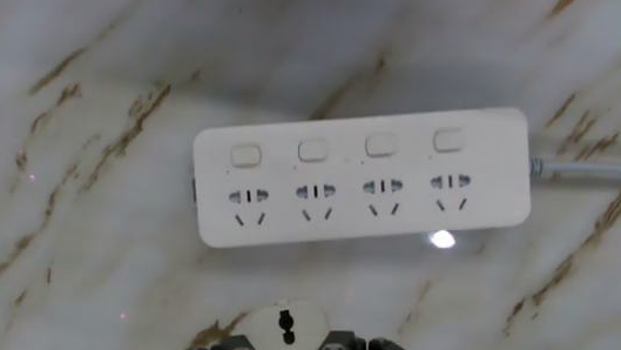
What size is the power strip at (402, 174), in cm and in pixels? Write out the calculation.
Physical size ≈ 20.6 cm
Edges: (196, 189), (528, 165)
Size in the image = √((528 - 196)² + (189 - 165)²) = 333 px
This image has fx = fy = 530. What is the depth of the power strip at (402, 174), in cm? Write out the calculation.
Depth = focal length × physical size / size in the image = 530 × 20.6 / 333 = 32.8 cm
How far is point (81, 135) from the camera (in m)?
0.355
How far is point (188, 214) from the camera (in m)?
0.358
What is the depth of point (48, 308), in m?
0.361
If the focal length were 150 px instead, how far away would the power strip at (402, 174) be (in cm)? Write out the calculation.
Depth = focal length × physical size / size in the image = 150 × 20.6 / 333 = 9.3 cm
